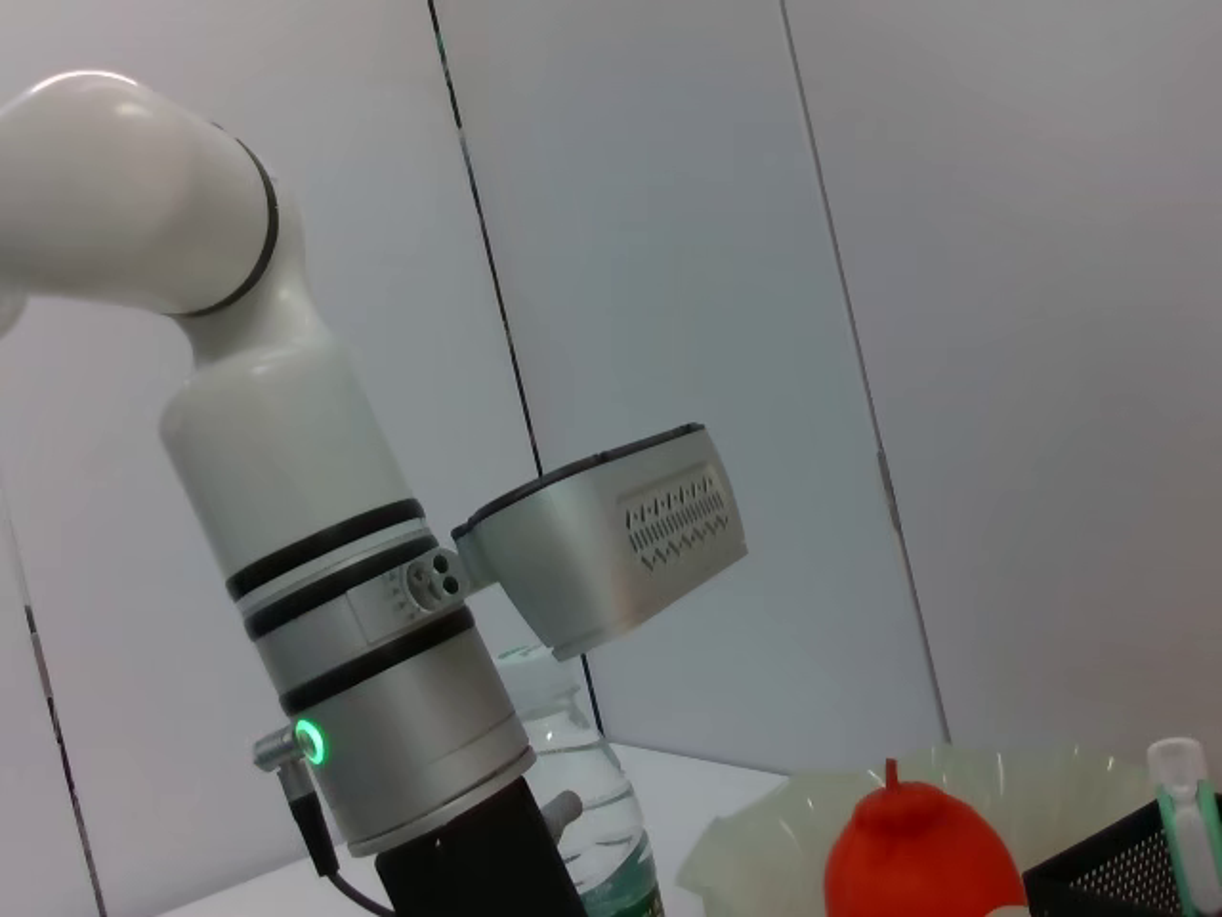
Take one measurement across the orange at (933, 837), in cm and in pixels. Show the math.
Real size ≈ 7.0 cm
Edges: (837, 837), (1001, 837)
Size in the image = 1001 − 837 = 164 px
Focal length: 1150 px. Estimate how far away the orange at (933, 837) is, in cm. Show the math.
Depth = focal length × real size / size in the image = 1150 × 7.0 / 164 = 49.1 cm
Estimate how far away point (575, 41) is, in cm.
83.6
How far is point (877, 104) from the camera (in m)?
0.62
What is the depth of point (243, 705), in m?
0.88
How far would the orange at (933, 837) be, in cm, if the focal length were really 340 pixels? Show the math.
Depth = focal length × real size / size in the image = 340 × 7.0 / 164 = 14.5 cm
